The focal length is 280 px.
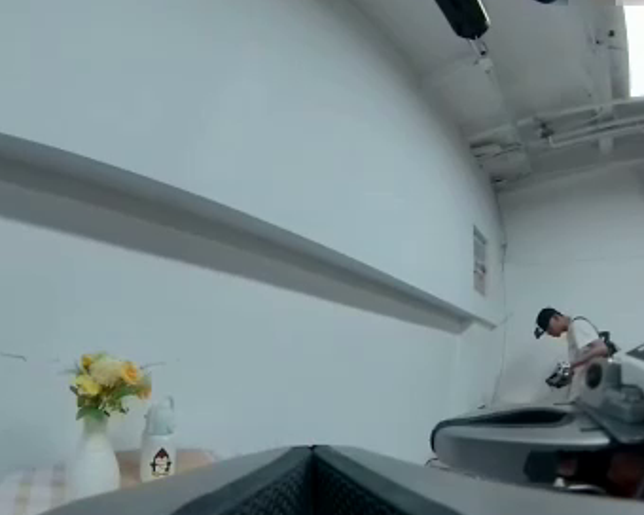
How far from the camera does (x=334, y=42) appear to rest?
1.330 m

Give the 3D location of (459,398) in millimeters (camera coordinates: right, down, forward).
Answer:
(1188, 1163, 2116)

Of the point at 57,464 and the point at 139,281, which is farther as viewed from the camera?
the point at 139,281

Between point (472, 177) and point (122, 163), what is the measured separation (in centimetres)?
273.3

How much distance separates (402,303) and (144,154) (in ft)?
4.843

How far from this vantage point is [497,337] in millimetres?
2663

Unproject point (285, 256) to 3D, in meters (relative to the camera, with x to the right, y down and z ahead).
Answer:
(-0.146, -0.005, 1.128)

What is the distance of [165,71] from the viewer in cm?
73.3

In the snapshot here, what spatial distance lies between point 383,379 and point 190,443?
1.043 meters

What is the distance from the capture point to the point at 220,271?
92.9 cm

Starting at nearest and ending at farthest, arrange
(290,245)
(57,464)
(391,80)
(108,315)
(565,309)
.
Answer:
(57,464) < (108,315) < (290,245) < (391,80) < (565,309)

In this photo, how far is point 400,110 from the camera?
1.684 meters

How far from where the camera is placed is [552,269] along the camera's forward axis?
8.315ft

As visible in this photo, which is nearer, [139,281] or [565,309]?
[139,281]

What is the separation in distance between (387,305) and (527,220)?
2.483 m

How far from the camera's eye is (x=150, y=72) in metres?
0.700

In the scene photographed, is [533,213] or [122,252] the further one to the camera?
[533,213]

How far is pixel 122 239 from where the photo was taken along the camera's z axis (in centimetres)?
73.0

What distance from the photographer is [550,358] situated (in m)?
2.225

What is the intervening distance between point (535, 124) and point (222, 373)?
303.2 cm

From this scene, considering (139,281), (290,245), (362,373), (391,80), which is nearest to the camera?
(139,281)

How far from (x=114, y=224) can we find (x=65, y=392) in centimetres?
49.5

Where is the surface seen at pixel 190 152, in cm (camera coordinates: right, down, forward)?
(-36.8, -30.9, 76.0)
